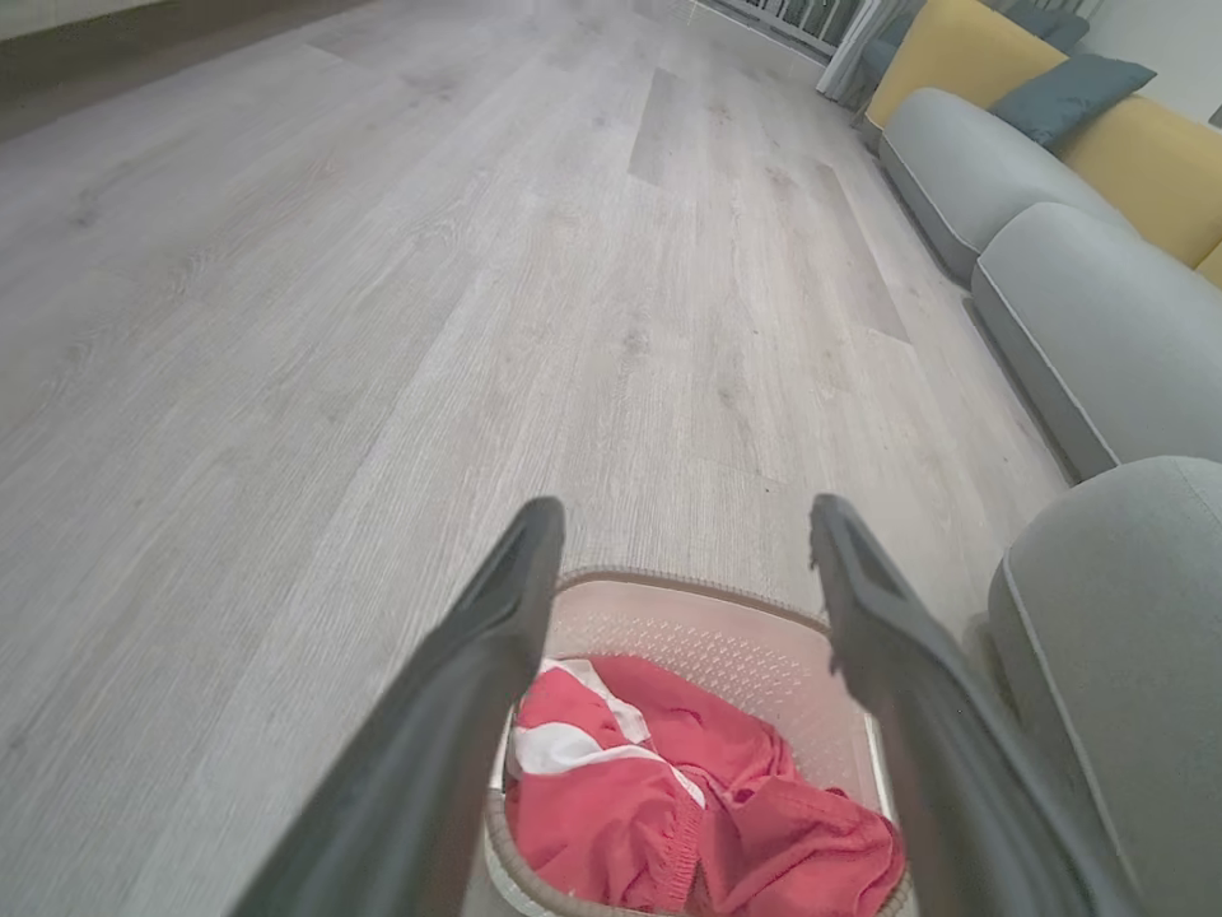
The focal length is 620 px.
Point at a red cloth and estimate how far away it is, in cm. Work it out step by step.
Position in the image: (661, 800)
Opposite edges: (518, 772), (862, 806)
Span in the image = sqrt((862 - 518)^2 + (806 - 772)^2) = 346 px
Actual span: about 24.1 cm
Distance = focal length * actual span / span in the image = 620 * 24.1 / 346 = 43.2 cm
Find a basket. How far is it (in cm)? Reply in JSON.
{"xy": [740, 645], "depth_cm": 56.4}
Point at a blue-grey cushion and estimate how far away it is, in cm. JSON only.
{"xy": [1062, 97], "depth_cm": 245.5}
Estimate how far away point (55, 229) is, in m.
0.72
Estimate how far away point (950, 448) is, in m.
1.19
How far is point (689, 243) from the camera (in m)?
1.39
